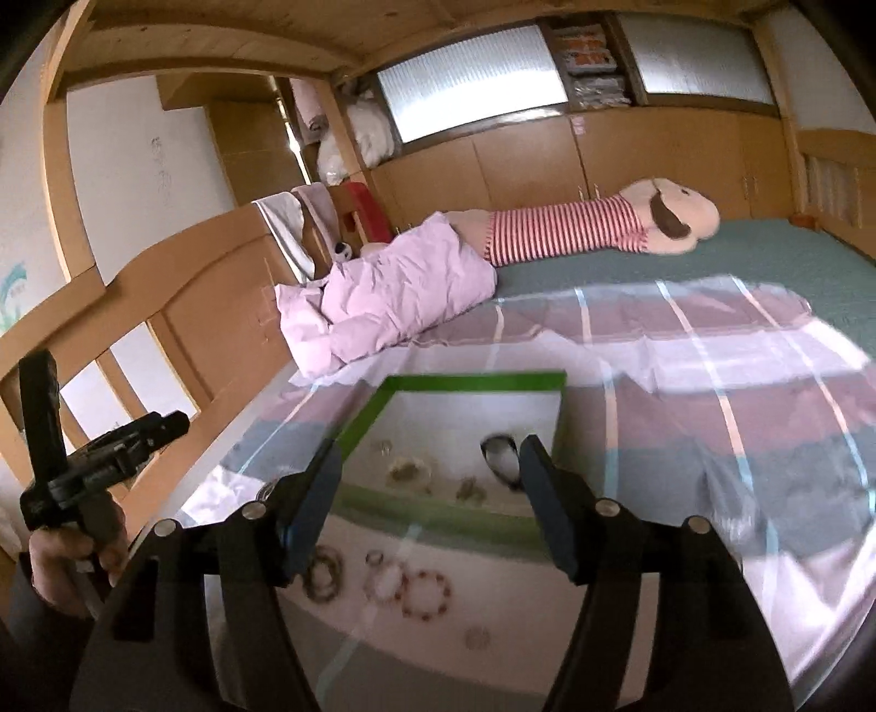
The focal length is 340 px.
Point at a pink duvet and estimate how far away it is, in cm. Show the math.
Location: (372, 302)
Endpoints: (285, 338), (474, 251)
Apparent span = √((474 - 285)² + (338 - 251)²) = 208 px
Actual span ≈ 52.3 cm
Depth = focal length · actual span / apparent span = 340 · 52.3 / 208 = 85.5 cm
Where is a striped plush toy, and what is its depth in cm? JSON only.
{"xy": [655, 216], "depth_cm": 78.1}
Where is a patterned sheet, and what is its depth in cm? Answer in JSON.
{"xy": [710, 396], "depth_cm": 34.3}
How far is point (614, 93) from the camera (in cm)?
96.3
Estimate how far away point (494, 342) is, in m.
0.66
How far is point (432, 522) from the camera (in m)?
0.34
